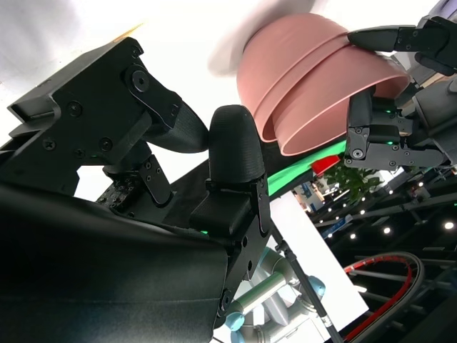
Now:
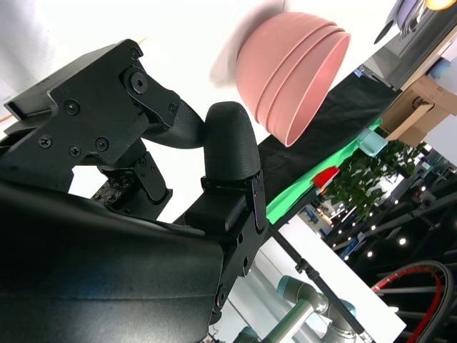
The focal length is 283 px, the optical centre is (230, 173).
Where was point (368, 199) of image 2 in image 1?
[363, 185]
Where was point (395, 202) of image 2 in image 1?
[390, 192]
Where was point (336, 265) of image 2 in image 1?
[317, 244]
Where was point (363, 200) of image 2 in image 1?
[358, 186]
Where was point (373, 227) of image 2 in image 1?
[363, 212]
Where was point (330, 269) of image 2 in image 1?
[310, 247]
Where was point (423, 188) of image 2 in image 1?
[421, 184]
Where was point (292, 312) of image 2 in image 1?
[266, 281]
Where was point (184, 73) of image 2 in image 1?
[185, 62]
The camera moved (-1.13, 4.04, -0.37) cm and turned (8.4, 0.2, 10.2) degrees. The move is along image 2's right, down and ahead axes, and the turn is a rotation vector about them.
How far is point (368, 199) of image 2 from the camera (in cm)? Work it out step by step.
In image 1: (363, 185)
Lens distortion: small
Corrected for the turn = (363, 185) rotated by (-8.4, -0.2, -10.2) degrees = (367, 203)
Parallax in y = 203 - 199 = 4 px, too small to triangulate
Depth ≈ 321.8 cm
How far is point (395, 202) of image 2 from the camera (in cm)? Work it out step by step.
In image 1: (390, 192)
Lens distortion: small
Corrected for the turn = (390, 192) rotated by (-8.4, -0.2, -10.2) degrees = (395, 205)
Parallax in y = 205 - 202 = 3 px, too small to triangulate
Depth ≈ 434.2 cm
